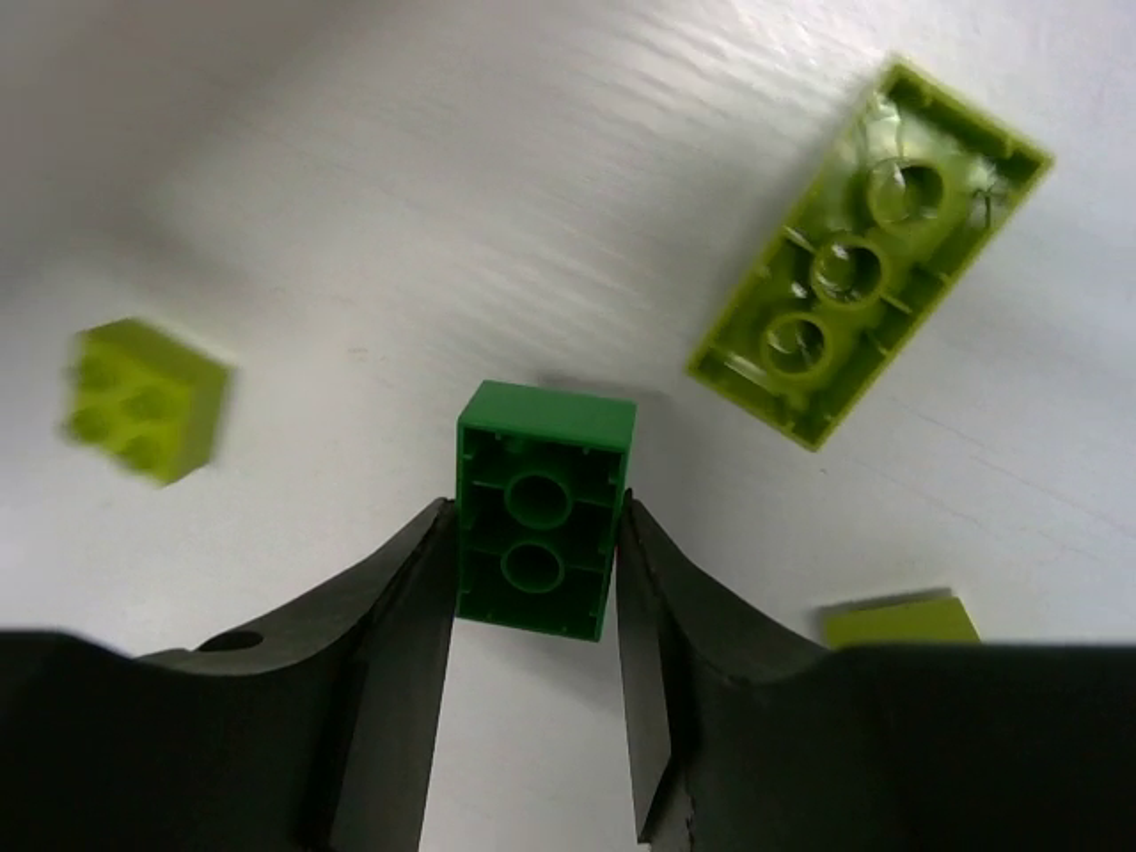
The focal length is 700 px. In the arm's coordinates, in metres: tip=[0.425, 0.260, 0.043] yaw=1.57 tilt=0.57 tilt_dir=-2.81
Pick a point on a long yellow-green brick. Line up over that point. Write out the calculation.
Long yellow-green brick: pixel (865, 251)
Where the gripper would land: (539, 513)
Error right in the picture ≈ 0.060 m
Error up in the picture ≈ 0.055 m
Picture right, in the arm's axes = (cos(yaw), sin(yaw)) = (cos(1.57), sin(1.57)) = (0.001, 1.000)
Picture up, in the arm's axes = (-sin(yaw), cos(yaw)) = (-1.000, 0.001)
Move = error right × picture right + error up × picture up = 0.060 × (0.001, 1.000) + 0.055 × (-1.000, 0.001) = (-0.055, 0.060) m
Goal = tip + move = (0.425, 0.260) + (-0.055, 0.060) = (0.370, 0.320) m
Distance to move = √((-0.055)² + 0.060²) = 0.081 m
Lined up already (within 0.02 m)? 0.081 ≥ 0.02, so no
